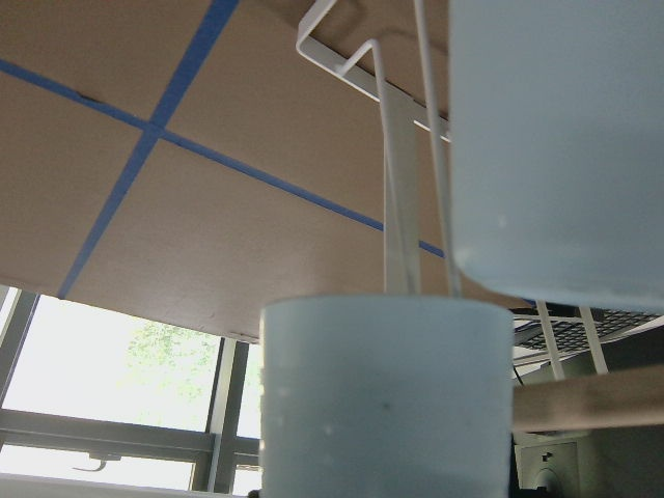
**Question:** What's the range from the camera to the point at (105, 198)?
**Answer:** about 37.5 centimeters

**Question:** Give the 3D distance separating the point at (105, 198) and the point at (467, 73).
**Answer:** about 34.7 centimeters

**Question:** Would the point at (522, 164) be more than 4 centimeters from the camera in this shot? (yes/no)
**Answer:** yes

